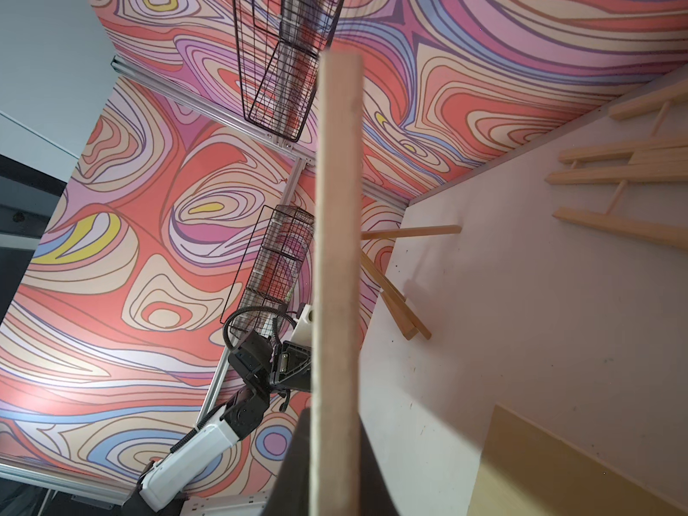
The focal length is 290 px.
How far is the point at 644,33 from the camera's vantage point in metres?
0.35

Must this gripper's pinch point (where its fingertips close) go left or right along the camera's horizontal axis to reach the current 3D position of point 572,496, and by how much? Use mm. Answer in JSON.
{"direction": "right", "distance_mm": 223}

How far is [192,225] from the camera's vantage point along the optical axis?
33.09 inches

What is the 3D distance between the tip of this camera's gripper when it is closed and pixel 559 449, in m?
0.34

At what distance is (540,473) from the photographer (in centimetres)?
31.9

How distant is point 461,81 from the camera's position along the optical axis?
1.654ft

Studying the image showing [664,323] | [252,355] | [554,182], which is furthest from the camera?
[252,355]

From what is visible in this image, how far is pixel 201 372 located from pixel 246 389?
14.25 inches

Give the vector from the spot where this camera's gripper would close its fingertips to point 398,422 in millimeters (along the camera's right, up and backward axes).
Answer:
(113, -261, -499)

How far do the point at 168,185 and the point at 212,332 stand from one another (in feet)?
1.39

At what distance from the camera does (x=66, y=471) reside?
0.73m

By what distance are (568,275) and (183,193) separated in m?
0.91

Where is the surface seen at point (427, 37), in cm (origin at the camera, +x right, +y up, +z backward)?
(12.9, 32.1, -45.5)

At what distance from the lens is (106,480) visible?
0.75 meters

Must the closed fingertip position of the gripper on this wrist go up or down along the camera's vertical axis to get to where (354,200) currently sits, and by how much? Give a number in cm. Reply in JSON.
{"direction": "up", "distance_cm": 6.2}

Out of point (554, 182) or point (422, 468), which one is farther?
point (422, 468)

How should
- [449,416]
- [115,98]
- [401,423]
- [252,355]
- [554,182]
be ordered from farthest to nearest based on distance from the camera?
[115,98]
[401,423]
[252,355]
[449,416]
[554,182]

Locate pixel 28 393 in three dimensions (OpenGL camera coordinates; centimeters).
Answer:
(-81.9, -32.8, -71.3)

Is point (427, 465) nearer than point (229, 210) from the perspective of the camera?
Yes

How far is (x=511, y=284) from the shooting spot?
44.9 centimetres

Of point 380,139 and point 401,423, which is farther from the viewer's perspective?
point 380,139

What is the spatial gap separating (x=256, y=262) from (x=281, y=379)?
45.4 cm

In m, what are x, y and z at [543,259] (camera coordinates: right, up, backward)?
(0.276, -0.002, -0.413)

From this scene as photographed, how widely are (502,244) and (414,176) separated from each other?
0.40 m

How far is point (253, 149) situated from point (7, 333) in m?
0.79

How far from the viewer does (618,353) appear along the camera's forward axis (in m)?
0.30

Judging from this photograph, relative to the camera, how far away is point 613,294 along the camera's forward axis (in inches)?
12.59
